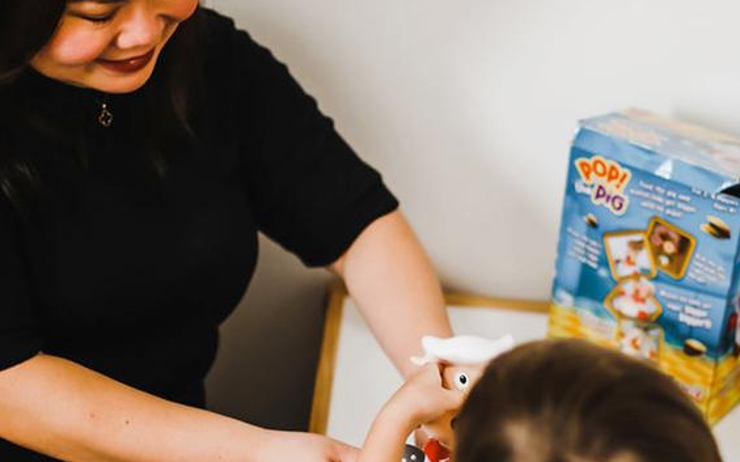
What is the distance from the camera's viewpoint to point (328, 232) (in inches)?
48.3

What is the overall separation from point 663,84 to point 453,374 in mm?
543

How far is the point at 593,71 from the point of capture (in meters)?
1.31

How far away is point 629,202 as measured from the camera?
1.17m

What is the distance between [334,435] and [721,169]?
0.45m

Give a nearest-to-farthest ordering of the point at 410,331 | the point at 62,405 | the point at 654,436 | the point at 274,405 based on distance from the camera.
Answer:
the point at 654,436 → the point at 62,405 → the point at 410,331 → the point at 274,405

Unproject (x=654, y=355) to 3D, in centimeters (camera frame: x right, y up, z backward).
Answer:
(29, -13, -122)

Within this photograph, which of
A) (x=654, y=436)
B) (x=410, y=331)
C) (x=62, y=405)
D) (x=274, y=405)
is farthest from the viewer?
(x=274, y=405)

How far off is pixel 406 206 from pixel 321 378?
0.27m

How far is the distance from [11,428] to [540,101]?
67cm

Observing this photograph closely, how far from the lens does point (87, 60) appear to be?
0.96 m

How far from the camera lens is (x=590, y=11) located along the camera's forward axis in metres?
1.28

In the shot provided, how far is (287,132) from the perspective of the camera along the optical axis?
120 cm

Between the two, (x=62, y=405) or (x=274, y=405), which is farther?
(x=274, y=405)

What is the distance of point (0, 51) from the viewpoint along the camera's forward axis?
933mm

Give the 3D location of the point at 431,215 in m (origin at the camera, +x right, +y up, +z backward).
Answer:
(0.07, 0.02, -1.41)

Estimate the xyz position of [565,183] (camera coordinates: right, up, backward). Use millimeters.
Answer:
(225, 54, -1366)

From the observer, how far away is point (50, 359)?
3.31 feet

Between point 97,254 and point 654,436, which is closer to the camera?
point 654,436

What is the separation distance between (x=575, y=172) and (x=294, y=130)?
0.95 feet

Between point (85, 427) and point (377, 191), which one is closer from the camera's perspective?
point (85, 427)

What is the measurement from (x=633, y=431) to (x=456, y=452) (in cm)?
10

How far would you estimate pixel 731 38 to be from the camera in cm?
128
